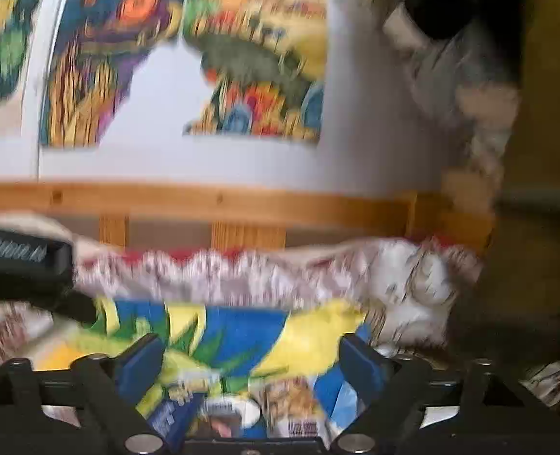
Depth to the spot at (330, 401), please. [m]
Looking through the camera, the spot at (330, 401) is about 0.275 m away.

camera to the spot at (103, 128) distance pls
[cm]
The distance between the lens and the spot at (103, 128) is 58.0 cm.

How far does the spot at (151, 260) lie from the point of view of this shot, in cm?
In camera coordinates, the spot at (151, 260) has a depth of 46.6 cm.

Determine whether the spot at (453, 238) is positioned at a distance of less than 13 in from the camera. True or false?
False

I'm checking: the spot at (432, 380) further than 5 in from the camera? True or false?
False

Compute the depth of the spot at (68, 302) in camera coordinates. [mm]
From the lens, the spot at (68, 302) is about 155 mm away.

